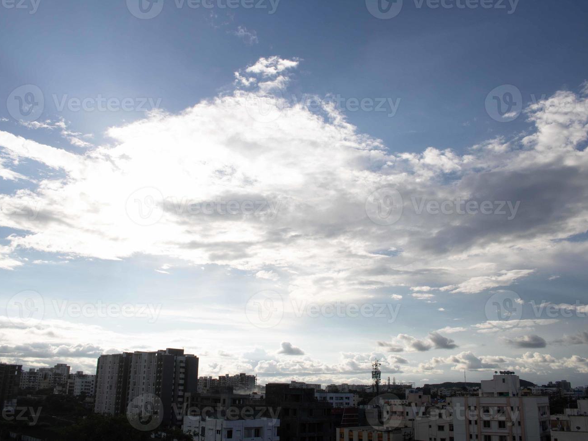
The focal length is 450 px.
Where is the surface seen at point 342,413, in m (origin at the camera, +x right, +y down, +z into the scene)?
(7.97, 31.84, 74.48)

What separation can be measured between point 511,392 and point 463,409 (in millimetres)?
5612

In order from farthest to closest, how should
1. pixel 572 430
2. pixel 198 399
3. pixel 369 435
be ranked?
pixel 198 399
pixel 369 435
pixel 572 430

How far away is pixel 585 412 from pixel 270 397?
44.3 metres

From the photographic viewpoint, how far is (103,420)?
143 feet

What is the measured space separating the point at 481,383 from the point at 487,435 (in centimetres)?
649

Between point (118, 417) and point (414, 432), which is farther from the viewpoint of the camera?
point (414, 432)

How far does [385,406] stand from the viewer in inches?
2823

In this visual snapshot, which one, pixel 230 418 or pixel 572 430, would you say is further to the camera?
pixel 230 418

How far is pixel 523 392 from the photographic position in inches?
2182

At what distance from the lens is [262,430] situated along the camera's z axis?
52437 millimetres

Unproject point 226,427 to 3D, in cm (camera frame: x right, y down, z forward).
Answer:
(-741, 2268, 4955)

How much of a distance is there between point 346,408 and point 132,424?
3934cm

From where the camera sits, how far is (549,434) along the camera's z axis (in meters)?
46.1

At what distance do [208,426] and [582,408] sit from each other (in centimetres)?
5521

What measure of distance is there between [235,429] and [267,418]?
4678 millimetres

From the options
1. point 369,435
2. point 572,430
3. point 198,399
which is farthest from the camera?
point 198,399

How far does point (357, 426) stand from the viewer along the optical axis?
59.4 metres

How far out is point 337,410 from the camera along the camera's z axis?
7754 centimetres

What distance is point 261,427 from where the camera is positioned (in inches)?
2063

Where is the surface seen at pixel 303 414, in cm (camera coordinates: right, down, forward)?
(129, 2540, 5917)

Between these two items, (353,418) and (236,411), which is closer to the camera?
(236,411)

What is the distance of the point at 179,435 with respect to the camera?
4709cm
